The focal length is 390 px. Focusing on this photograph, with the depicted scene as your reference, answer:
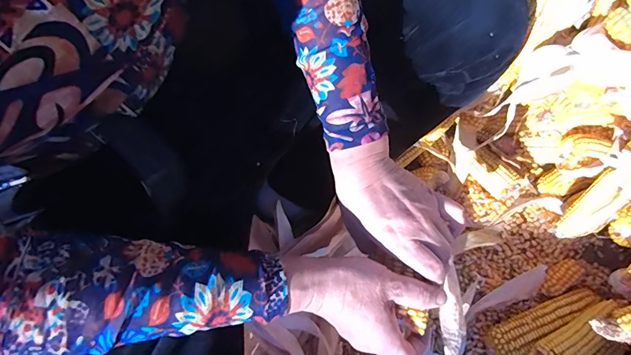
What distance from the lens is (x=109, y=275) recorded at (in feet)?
0.909

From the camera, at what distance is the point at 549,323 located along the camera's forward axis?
0.514 metres

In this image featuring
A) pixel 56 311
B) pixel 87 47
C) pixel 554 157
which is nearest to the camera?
pixel 87 47

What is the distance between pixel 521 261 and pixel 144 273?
1.784ft

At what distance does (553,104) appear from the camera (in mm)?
511

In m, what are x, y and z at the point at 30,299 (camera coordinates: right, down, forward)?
(-0.168, 0.072, 0.256)

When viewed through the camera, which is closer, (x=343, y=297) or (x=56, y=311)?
(x=56, y=311)

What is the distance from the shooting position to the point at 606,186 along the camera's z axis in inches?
18.06

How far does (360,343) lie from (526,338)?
1.038ft

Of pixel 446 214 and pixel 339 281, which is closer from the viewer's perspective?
pixel 339 281

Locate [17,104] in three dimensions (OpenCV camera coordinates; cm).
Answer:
(-14.8, -3.7, 21.4)

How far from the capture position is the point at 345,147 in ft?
1.159

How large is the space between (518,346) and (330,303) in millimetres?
351

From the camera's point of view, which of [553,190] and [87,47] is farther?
[553,190]

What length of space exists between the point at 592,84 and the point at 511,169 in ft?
0.648

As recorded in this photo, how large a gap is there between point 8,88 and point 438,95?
0.392m

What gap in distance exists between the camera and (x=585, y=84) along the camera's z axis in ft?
1.478

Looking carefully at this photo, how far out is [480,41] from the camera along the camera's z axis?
407mm

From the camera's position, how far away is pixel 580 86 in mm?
459

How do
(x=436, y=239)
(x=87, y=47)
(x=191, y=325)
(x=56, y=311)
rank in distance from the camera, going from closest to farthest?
(x=87, y=47) < (x=56, y=311) < (x=191, y=325) < (x=436, y=239)

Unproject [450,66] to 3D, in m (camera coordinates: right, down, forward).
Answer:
(0.151, -0.123, 0.414)

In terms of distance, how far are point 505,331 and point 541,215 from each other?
0.202 meters

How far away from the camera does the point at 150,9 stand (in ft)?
0.802
